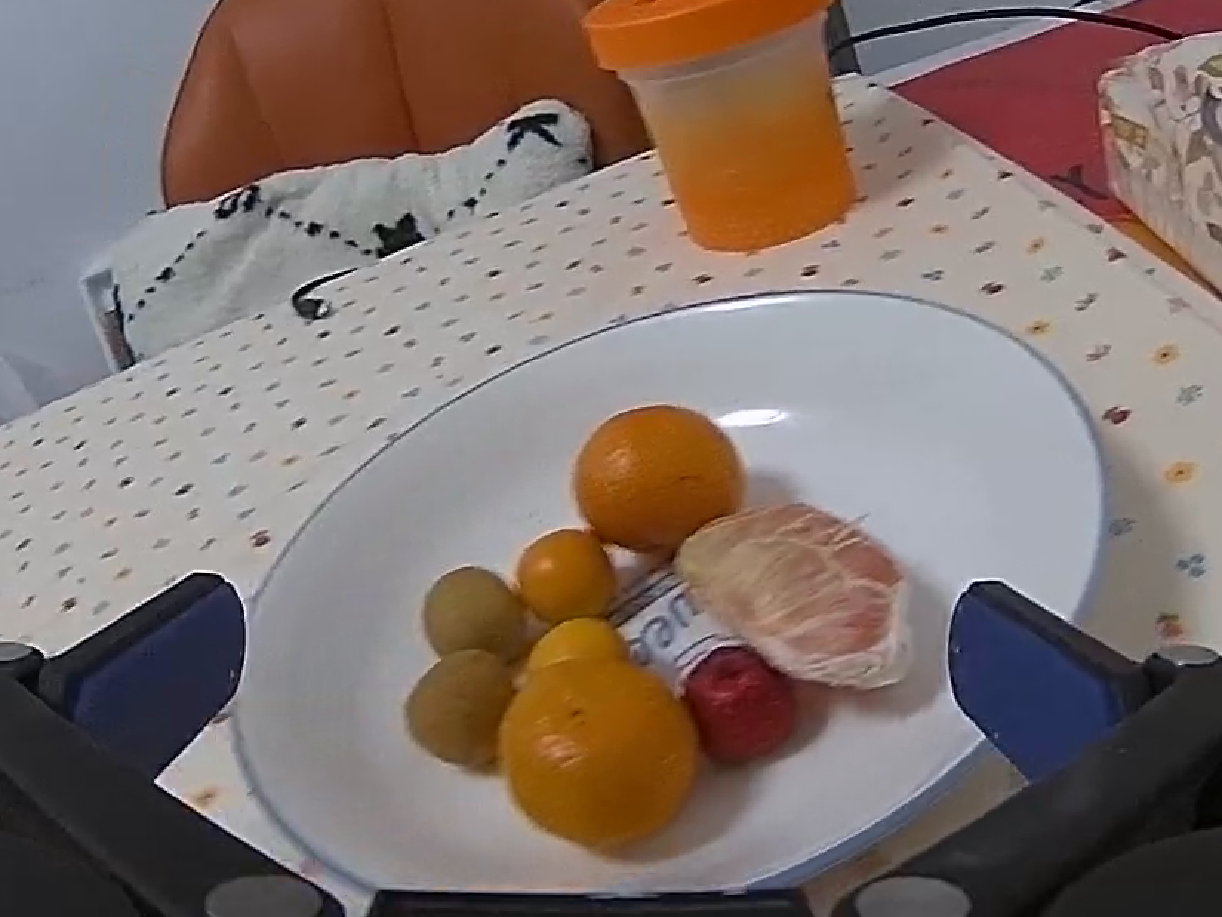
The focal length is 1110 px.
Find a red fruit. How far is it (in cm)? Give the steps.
Location: (745, 710)
Opposite edges: (695, 722), (790, 684)
Apparent span = sqrt((790 - 695)^2 + (722 - 684)^2) = 102 px
Real span ≈ 2.0 cm
Distance = focal length * real span / apparent span = 1110 * 2.0 / 102 = 21.8 cm
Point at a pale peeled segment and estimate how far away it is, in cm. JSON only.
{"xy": [802, 582], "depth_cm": 22.4}
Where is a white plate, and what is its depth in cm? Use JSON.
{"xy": [901, 415], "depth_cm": 27.6}
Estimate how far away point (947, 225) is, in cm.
40.2
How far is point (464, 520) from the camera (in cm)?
30.8
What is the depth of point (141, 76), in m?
1.64
